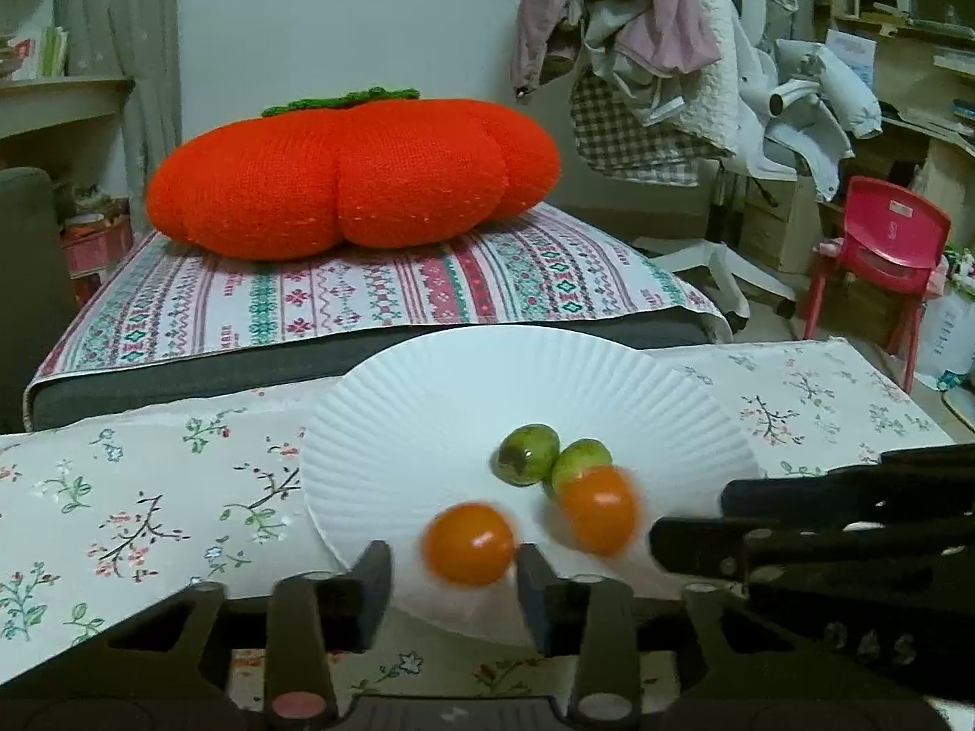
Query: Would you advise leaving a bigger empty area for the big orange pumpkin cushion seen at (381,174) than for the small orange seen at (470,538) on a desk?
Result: yes
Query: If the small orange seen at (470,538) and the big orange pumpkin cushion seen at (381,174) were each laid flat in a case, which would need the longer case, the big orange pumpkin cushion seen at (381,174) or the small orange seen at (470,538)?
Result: the big orange pumpkin cushion
